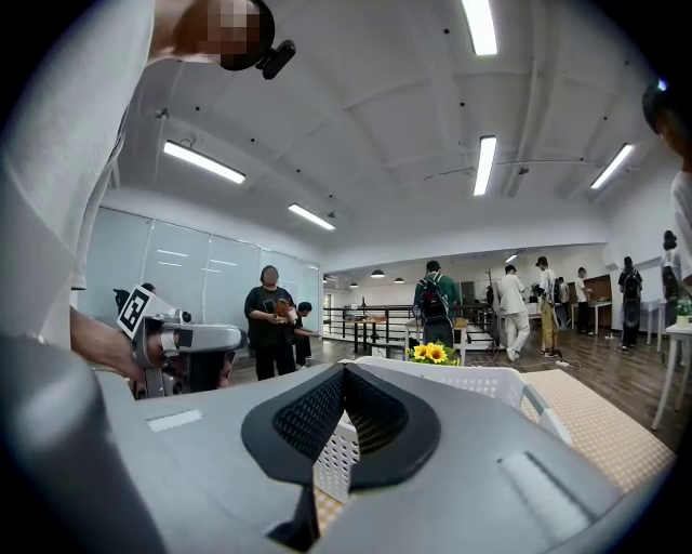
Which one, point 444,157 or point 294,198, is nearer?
point 444,157

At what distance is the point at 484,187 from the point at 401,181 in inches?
69.31

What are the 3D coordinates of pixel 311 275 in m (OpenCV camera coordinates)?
(-0.987, -0.085, 4.666)

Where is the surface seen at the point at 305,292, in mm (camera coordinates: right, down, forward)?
(-1111, 394, 4387)

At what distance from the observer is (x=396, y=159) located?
2558mm

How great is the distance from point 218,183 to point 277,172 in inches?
50.23

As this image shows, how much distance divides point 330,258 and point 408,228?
242.9cm

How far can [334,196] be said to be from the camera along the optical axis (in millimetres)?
3707

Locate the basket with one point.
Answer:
(476, 382)

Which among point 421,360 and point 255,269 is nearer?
point 421,360

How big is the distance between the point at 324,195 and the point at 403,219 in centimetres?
203.5

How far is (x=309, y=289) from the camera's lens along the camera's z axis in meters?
4.554

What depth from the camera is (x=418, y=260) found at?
3.677 m

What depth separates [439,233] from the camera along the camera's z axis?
3.384 m

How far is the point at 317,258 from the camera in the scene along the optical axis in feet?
16.098

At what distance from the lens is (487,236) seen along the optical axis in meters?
2.788

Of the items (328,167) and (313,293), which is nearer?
(328,167)

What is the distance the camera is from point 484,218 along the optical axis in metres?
2.822
